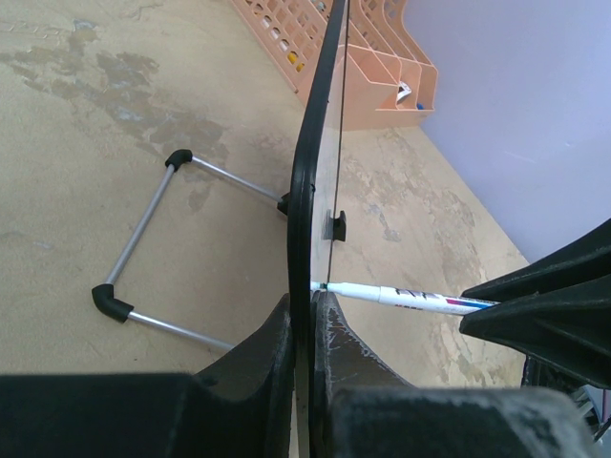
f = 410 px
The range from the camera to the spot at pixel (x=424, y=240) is 53.4 centimetres.
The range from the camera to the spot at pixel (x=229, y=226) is 34.0 centimetres.
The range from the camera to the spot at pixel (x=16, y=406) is 3.3 centimetres.
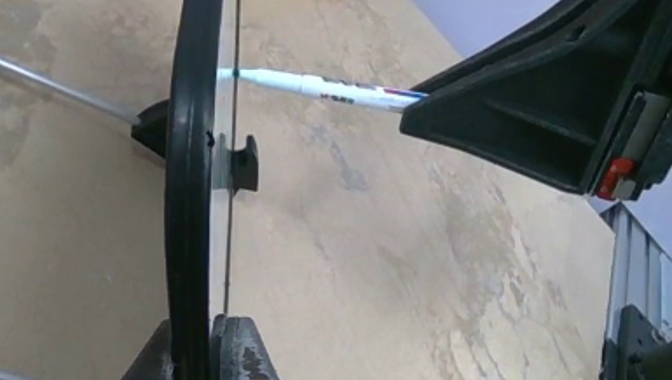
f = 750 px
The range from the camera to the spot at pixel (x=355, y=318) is 42.3 centimetres.
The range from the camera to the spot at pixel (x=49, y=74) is 36.0 centimetres.
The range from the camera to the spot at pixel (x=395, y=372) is 42.1 centimetres.
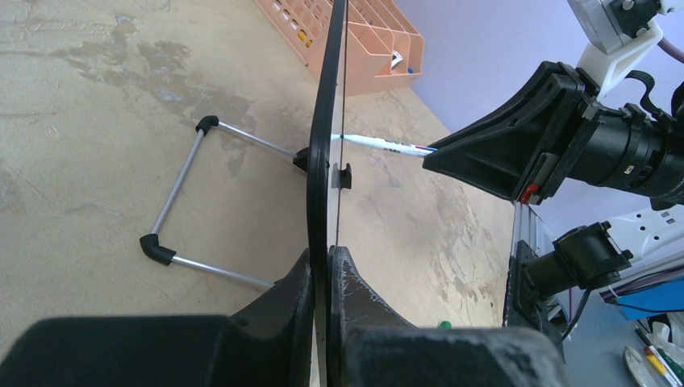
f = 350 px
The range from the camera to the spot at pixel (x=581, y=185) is 76.2 centimetres.
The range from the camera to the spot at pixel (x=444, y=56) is 76.6 centimetres.
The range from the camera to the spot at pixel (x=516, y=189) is 28.1 centimetres.
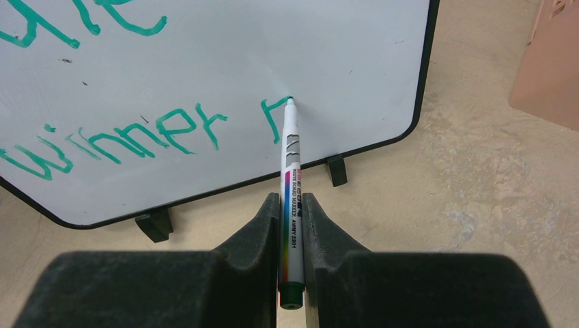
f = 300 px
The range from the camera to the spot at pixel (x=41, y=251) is 26.4 centimetres.
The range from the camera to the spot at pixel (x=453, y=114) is 27.7 centimetres.
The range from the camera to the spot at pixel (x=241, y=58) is 16.7 centimetres.
